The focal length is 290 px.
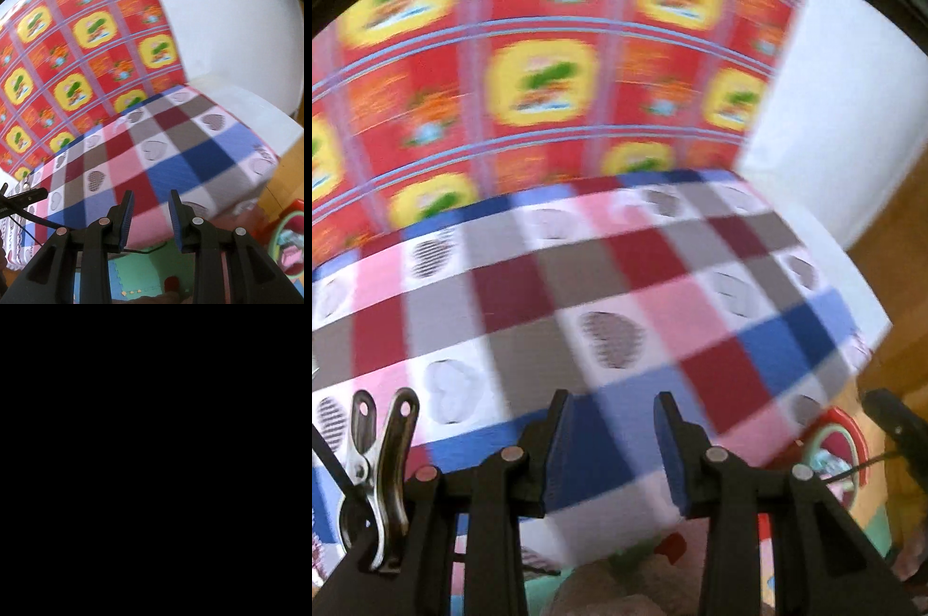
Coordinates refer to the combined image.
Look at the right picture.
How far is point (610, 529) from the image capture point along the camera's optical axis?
167 millimetres

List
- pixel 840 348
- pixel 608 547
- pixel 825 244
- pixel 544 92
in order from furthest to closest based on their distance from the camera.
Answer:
pixel 825 244
pixel 840 348
pixel 544 92
pixel 608 547

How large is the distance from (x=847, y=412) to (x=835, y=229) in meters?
0.910

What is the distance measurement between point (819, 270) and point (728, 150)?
0.855ft

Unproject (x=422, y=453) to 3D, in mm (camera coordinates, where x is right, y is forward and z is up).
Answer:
(-157, 170, -114)

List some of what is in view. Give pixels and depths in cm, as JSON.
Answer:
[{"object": "checked bed", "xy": [604, 304], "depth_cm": 27.2}, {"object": "red bin", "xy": [844, 426], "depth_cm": 52.9}]

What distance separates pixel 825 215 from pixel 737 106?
0.803 metres

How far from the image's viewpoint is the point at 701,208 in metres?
0.380

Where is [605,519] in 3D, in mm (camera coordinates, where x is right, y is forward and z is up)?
(-9, 170, -153)

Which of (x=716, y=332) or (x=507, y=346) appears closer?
(x=507, y=346)

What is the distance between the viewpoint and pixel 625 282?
289 mm

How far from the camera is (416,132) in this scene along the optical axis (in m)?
0.209

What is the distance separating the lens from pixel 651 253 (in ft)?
1.038

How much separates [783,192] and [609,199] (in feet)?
1.219

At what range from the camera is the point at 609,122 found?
320mm

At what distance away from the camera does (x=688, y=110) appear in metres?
0.343

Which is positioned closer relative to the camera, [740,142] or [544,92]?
[544,92]

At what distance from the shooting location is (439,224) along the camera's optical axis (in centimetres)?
29.5
